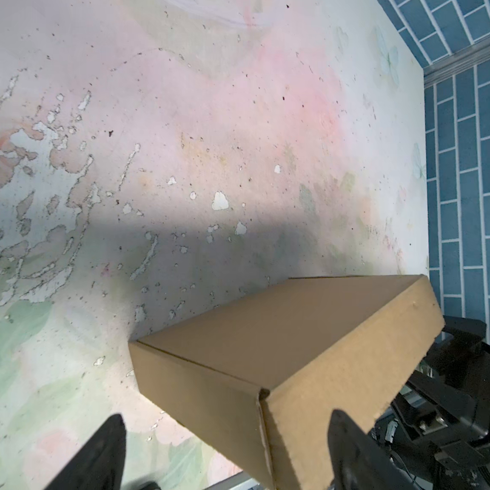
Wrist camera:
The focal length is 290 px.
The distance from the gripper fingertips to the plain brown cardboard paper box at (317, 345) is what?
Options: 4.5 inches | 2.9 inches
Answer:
2.9 inches
